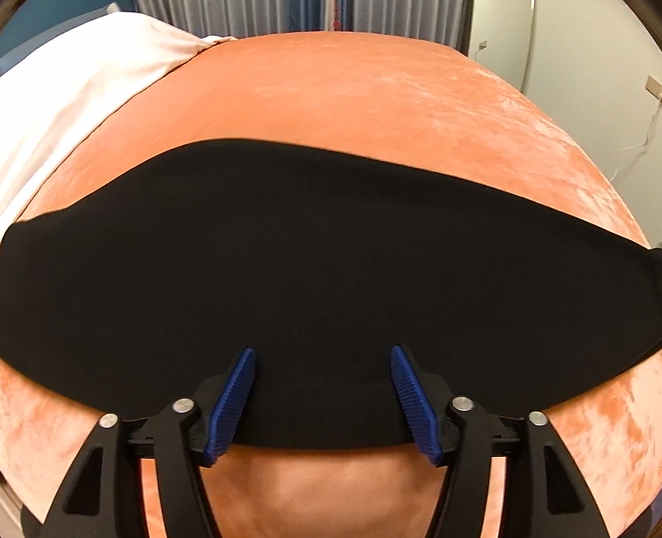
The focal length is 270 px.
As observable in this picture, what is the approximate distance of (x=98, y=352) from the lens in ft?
0.404

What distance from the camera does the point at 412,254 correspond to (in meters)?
0.166

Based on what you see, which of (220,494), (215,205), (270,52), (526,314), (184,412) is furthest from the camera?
(270,52)

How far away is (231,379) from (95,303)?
0.142 meters

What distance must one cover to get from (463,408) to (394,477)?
6.2 cm

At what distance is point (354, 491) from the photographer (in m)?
0.096

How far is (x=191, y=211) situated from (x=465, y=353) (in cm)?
20.6

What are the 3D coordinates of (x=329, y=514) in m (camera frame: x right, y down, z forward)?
(0.000, 0.112, 0.089)

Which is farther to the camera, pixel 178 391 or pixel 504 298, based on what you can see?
pixel 504 298

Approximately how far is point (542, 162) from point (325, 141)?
0.309 meters

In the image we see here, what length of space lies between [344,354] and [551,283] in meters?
0.164

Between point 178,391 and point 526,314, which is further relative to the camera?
point 526,314

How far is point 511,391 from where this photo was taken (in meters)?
0.116

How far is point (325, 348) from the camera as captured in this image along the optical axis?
0.436 feet

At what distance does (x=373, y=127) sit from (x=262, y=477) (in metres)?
0.344

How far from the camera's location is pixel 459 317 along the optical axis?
14.3cm

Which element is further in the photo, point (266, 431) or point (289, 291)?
point (289, 291)

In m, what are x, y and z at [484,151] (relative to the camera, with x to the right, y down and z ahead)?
(0.188, -0.145, 0.278)

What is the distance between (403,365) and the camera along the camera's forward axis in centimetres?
10.6

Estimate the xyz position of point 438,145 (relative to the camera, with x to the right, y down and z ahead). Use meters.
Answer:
(0.125, -0.144, 0.278)

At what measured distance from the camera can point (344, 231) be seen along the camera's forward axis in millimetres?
174

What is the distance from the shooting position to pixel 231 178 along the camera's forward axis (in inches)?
7.95

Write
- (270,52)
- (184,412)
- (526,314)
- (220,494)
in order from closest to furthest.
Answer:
(184,412) → (220,494) → (526,314) → (270,52)
